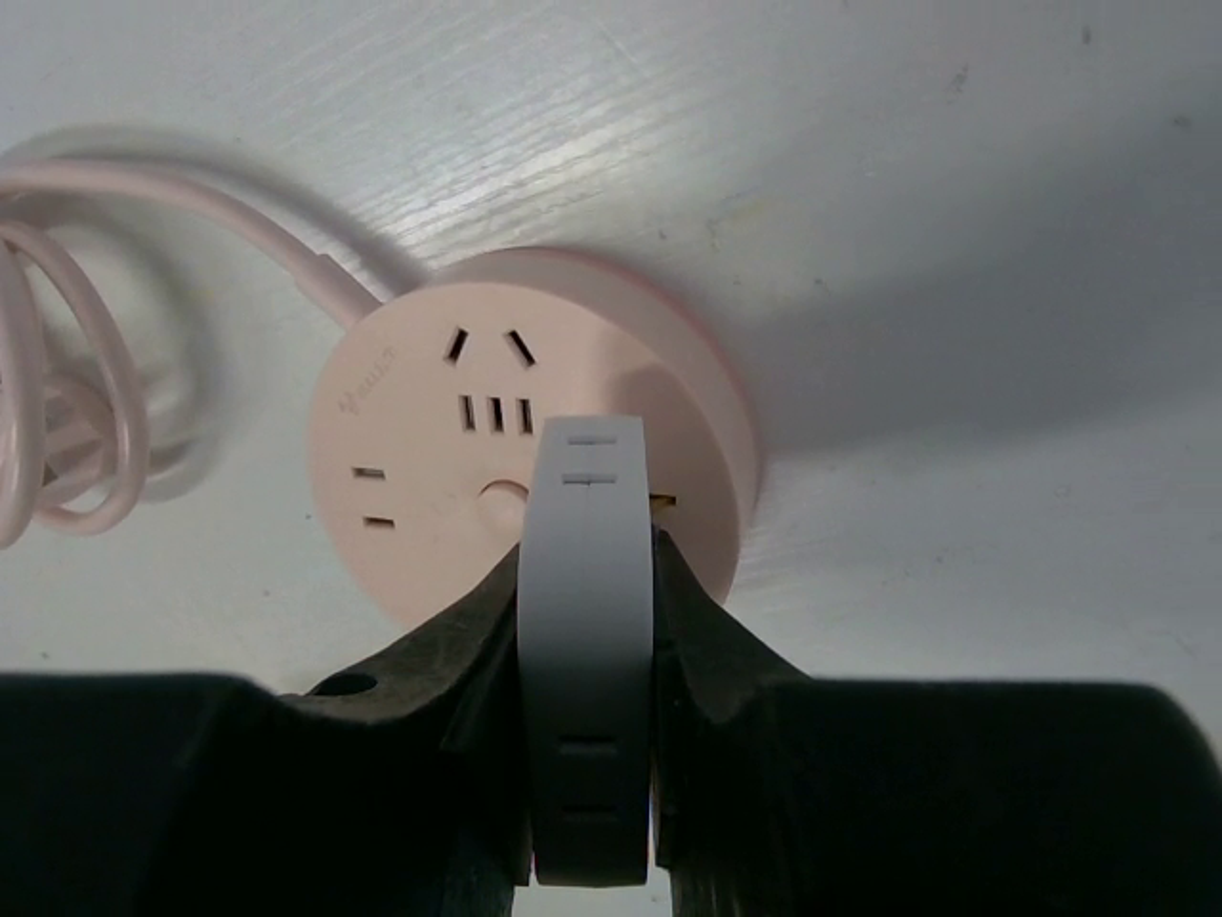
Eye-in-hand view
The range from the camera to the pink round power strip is 15.3 centimeters.
